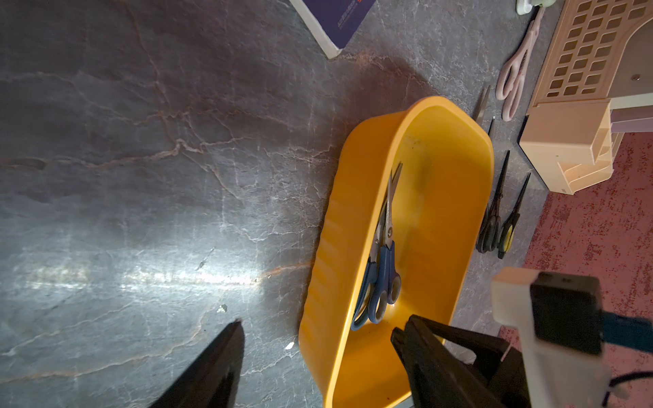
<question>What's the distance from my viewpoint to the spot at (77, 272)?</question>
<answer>Roughly 11.7 cm from the viewpoint.</answer>
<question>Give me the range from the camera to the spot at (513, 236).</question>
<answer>Approximately 53.0 cm.</answer>
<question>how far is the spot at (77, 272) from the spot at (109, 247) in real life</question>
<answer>That's roughly 1.7 cm.</answer>
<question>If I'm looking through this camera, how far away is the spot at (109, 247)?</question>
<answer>About 12.2 cm from the camera.</answer>
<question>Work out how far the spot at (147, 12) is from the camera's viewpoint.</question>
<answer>Its depth is about 11.2 cm.</answer>
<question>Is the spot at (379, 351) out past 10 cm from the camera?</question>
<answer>yes</answer>
